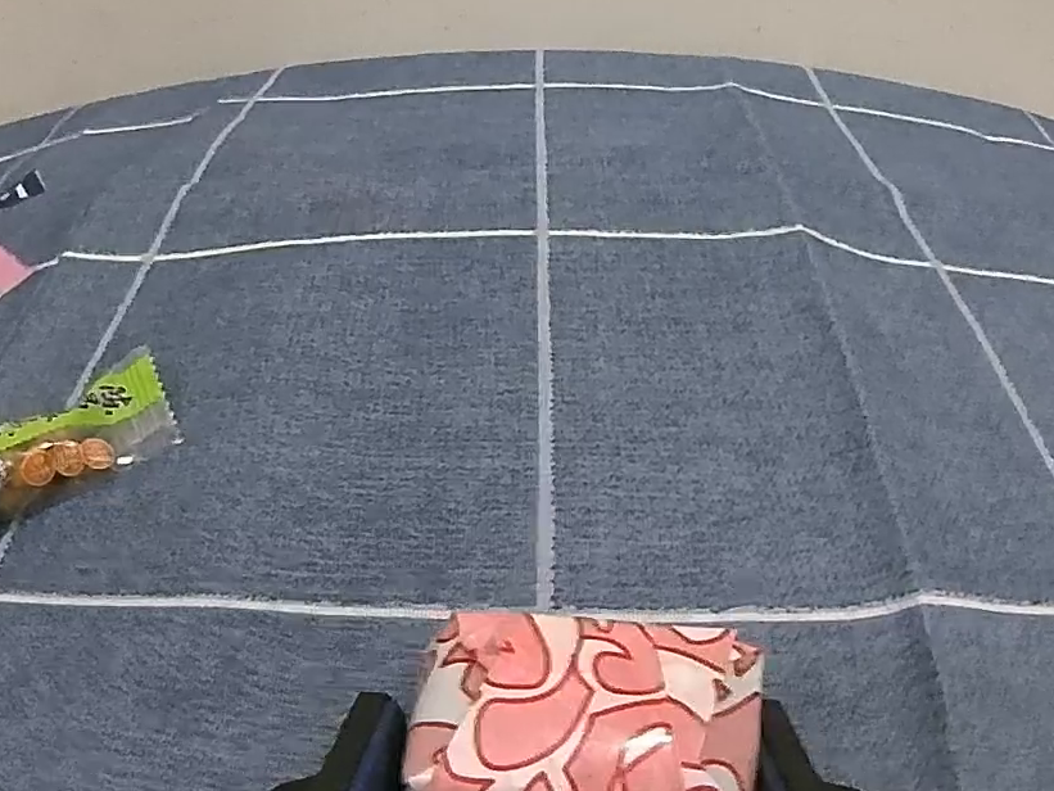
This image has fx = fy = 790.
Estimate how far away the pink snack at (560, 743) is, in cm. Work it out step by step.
Real span ≈ 4.7 cm
Edges: (409, 731), (756, 759)
Span in the image = √((756 − 409)² + (759 − 731)²) = 348 px
Distance = focal length × real span ÷ span in the image = 790 × 4.7 ÷ 348 = 10.7 cm
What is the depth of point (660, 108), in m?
0.282
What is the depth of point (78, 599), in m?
0.141
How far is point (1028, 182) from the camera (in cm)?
26.9
